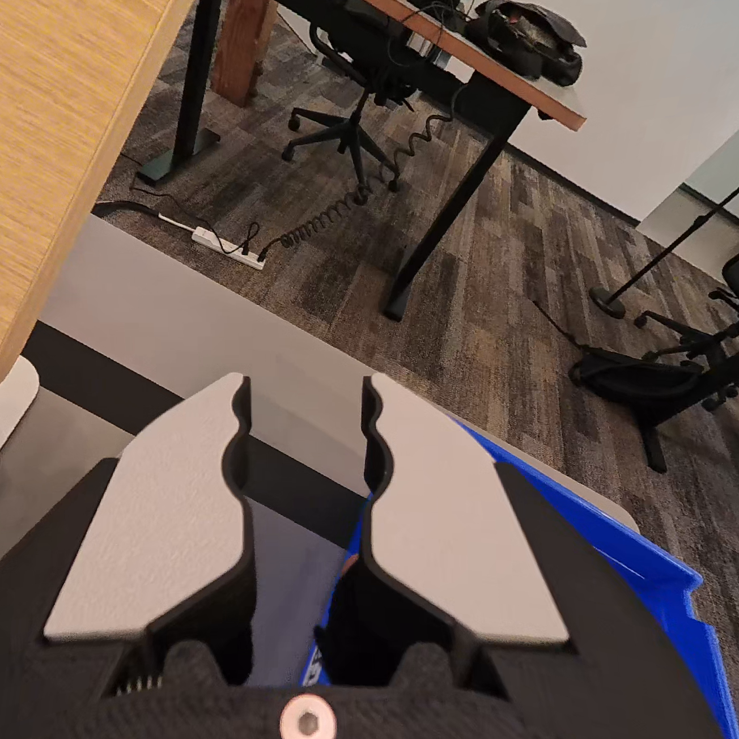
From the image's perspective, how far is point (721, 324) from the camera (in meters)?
3.820

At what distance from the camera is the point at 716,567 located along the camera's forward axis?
1816mm

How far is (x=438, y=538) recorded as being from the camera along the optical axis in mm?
77

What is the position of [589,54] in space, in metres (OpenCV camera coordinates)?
(1.488, -2.169, 3.668)

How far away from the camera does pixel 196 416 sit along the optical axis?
10.1 centimetres

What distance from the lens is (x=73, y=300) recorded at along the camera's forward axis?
0.340 meters

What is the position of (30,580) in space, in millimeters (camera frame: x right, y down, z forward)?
(-51, 32, 59)

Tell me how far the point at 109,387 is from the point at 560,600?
1.063 feet

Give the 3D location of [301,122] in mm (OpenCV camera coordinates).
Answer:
(-406, -1351, 2647)

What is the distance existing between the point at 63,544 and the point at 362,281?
1.893m

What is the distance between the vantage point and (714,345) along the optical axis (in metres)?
2.747

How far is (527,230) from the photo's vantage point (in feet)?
10.545

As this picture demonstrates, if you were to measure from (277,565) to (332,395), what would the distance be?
0.166 metres

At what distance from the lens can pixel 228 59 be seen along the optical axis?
2284 mm

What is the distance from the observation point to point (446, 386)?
173.9 centimetres

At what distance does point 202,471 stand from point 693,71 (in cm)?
465.6
